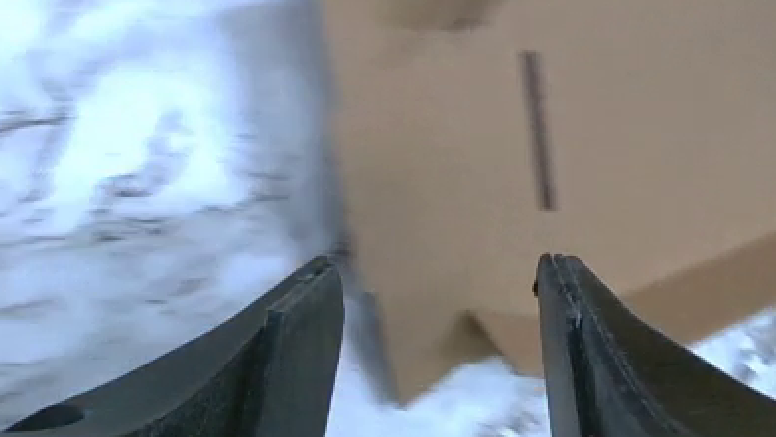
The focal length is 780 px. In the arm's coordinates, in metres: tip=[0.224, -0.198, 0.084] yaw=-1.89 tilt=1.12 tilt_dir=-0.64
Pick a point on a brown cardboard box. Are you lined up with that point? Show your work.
Brown cardboard box: pixel (723, 66)
Going straight down, the gripper lands at: (301, 279)
Error right in the image ~ 0.129 m
Error up in the image ~ 0.070 m
Image right, in the arm's axes = (cos(yaw), sin(yaw)) = (cos(-1.89), sin(-1.89)) = (-0.314, -0.949)
Image up, in the arm's axes = (-sin(yaw), cos(yaw)) = (0.949, -0.314)
Move = error right * image right + error up * image up = 0.129 * (-0.314, -0.949) + 0.070 * (0.949, -0.314) = (0.026, -0.144) m
Goal = tip + move = (0.224, -0.198) + (0.026, -0.144) = (0.250, -0.342) m
Distance to move = sqrt(0.026**2 + (-0.144)**2) = 0.146 m
Lined up (within 0.02 m)? 0.146 >= 0.02, so no
